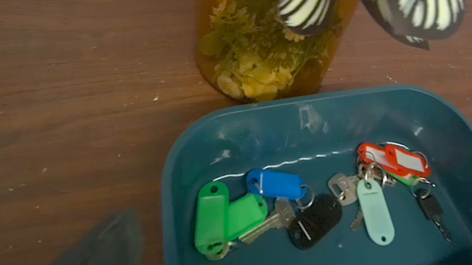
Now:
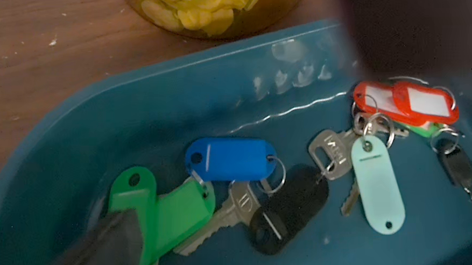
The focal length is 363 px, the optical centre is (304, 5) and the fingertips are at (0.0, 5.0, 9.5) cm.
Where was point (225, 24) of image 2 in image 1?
[271, 96]
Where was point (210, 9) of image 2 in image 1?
[265, 83]
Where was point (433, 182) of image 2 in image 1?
[413, 216]
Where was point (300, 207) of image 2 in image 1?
[322, 220]
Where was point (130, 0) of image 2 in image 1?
[207, 75]
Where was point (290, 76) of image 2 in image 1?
[317, 131]
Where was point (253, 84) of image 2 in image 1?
[293, 134]
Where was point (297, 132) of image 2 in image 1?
[319, 173]
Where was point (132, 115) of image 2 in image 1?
[223, 139]
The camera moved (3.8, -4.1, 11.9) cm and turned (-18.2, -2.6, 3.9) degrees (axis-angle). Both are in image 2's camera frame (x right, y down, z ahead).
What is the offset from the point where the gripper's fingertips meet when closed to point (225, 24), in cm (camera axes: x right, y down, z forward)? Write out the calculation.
Same point in image 1: (271, 96)
Lens distortion: small
Without the rotation = (271, 96) rotated by (18.2, 2.6, -3.9) degrees = (291, -20)
Shift in x = 291 - 225 = 66 px
Pixels from centre = 291 - 304 = -13 px
Depth = (focal length * move right - pixels from centre * move ahead) / shift = (363 * 3.8 - (-13) * 11.9) / 66 = (1379.4 - (-154.7)) / 66 = 1534.1 / 66 = 23.2 cm
Right of the camera = (x - centre x) * depth / focal length = (225 - 304) * 23.2 / 363 = -5.0 cm
Down from the camera = (y - centre y) * depth / focal length = (24 - 5) * 23.2 / 363 = 1.2 cm
Offset = (right, down, depth) - fingertips = (-5.0, 1.2, 23.2) - (0.0, 5.0, 9.5) = (-5.0, -3.8, 13.7) cm
Between the fingers? no
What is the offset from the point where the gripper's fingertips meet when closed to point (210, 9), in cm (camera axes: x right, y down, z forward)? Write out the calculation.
Same point in image 1: (265, 83)
Lens distortion: small
Without the rotation = (265, 83) rotated by (18.2, 2.6, -3.9) degrees = (284, -32)
Shift in x = 284 - 210 = 74 px
Pixels from centre = 284 - 304 = -20 px
Depth = (focal length * move right - pixels from centre * move ahead) / shift = (363 * 3.8 - (-20) * 11.9) / 74 = (1379.4 - (-238)) / 74 = 1617.4 / 74 = 21.9 cm
Right of the camera = (x - centre x) * depth / focal length = (210 - 304) * 21.9 / 363 = -5.7 cm
Down from the camera = (y - centre y) * depth / focal length = (9 - 5) * 21.9 / 363 = 0.2 cm
Offset = (right, down, depth) - fingertips = (-5.7, 0.2, 21.9) - (0.0, 5.0, 9.5) = (-5.7, -4.8, 12.4) cm
Between the fingers? no
